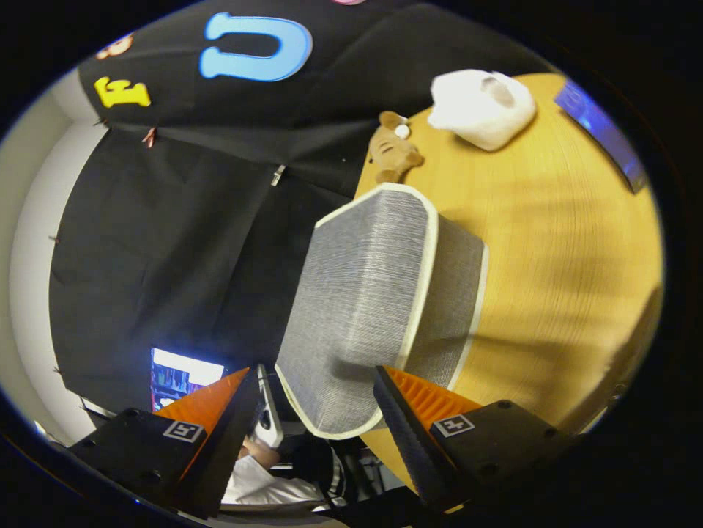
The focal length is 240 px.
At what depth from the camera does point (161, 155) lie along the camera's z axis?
0.779 metres

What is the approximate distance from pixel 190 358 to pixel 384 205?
103.1 cm

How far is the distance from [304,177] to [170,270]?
0.778 metres

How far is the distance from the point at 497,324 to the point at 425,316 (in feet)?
0.363

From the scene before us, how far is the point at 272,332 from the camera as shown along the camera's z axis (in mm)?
1010

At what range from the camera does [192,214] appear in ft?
2.858

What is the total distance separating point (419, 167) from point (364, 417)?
1.649ft

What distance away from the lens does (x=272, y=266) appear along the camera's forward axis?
1013 millimetres

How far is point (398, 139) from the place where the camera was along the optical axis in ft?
1.538

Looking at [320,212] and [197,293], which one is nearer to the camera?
[197,293]

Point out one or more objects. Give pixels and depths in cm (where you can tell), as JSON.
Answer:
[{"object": "wooden table", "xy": [560, 249]}, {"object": "small brown plush toy", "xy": [392, 152], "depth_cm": 46.4}, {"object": "dark flat screen", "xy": [604, 136]}, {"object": "grey fabric storage box", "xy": [366, 308], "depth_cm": 18.3}, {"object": "lit monitor", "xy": [181, 375], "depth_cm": 73.7}, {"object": "white shoe", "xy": [481, 106]}]

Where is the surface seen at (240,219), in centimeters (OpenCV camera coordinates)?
(-47.9, -22.9, 95.7)

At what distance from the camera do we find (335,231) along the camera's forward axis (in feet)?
0.965

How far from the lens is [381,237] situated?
19.6 centimetres

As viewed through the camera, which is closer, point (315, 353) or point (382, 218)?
point (382, 218)

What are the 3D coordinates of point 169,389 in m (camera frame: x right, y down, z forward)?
(-0.797, 0.654, 0.702)

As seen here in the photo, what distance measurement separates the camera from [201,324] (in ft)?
2.913

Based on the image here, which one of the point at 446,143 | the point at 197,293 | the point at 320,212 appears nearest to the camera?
the point at 446,143
